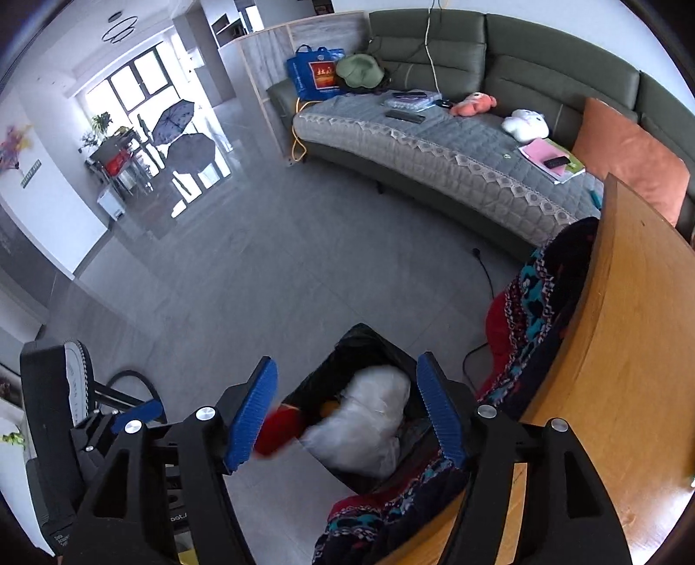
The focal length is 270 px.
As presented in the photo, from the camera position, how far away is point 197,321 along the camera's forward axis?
3.571 ft

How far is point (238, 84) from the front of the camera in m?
1.128

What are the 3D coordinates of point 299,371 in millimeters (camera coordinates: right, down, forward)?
(-168, 265, 880)

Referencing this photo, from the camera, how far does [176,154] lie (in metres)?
2.731

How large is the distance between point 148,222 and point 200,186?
0.607m

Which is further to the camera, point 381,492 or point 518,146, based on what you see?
point 518,146

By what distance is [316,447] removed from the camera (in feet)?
1.816

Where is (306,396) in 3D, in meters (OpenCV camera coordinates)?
(-0.108, 0.268, 0.658)

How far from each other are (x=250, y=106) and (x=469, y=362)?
5.730 ft

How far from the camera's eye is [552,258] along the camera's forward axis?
0.397 meters

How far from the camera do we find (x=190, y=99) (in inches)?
109.38

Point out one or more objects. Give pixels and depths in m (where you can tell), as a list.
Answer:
- red paddle (278, 430)
- bin (369, 343): 0.662 m
- grey-green sofa (435, 144): 0.740 m
- crumpled clear plastic bag (369, 422)

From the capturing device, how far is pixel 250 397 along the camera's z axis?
0.085 m

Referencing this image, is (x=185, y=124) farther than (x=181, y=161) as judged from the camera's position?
Yes

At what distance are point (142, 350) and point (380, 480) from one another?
129.7cm

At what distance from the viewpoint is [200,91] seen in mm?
2833

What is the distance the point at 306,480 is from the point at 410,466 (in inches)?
13.97

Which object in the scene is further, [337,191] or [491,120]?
[337,191]
